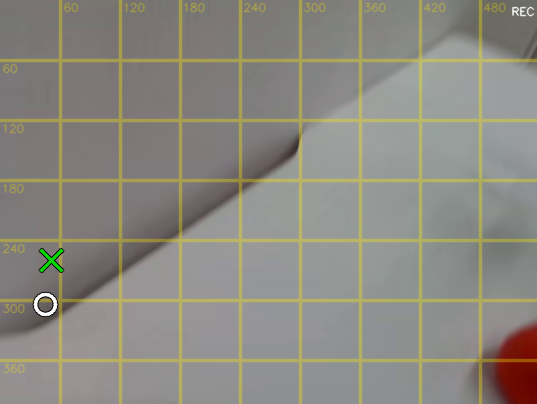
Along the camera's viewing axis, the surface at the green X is 16 inches out.
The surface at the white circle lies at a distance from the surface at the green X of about 2 inches.
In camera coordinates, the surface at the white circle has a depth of 17 inches.
